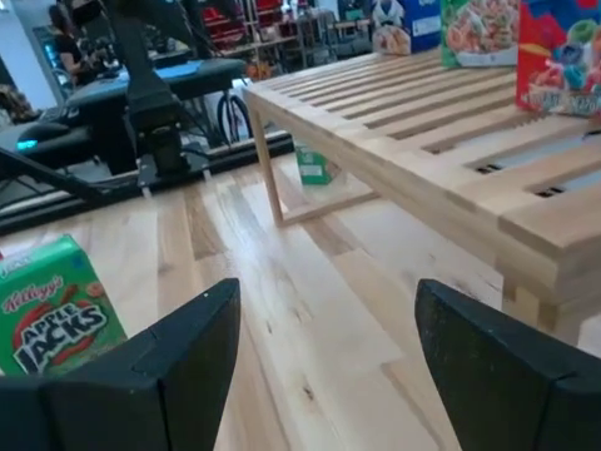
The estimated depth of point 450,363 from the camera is 0.09 m.
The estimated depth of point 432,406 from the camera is 0.26 m.
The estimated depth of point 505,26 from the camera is 0.26 m.
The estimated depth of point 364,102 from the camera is 0.27 m.
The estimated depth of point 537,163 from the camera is 0.14 m.
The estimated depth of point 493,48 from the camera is 0.28 m.
